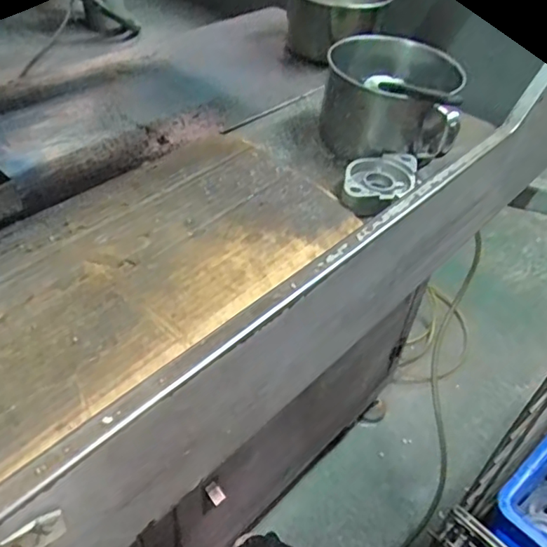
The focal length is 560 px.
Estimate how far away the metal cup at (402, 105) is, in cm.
55.6
